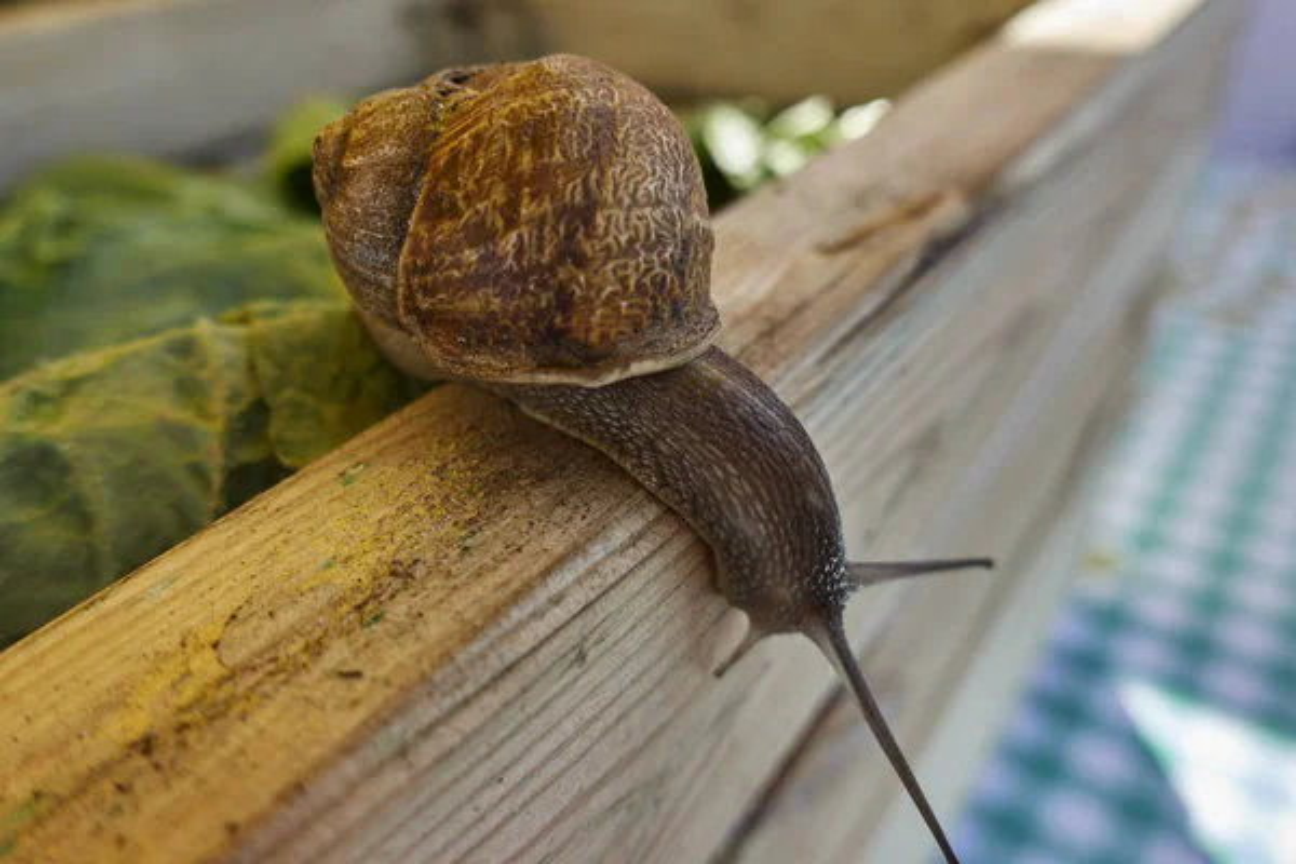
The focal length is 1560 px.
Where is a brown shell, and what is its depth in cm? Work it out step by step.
Position in the image: (523, 223)
Edge pixels: (316, 158), (709, 279)
Span in pixels = sqrt((709 - 316)**2 + (279 - 158)**2) = 411 px
Actual span ~ 3.3 cm
Distance = focal length * actual span / span in pixels = 1560 * 3.3 / 411 = 12.5 cm
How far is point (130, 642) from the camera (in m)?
0.12
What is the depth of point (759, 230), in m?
0.16
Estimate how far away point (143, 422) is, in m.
0.14
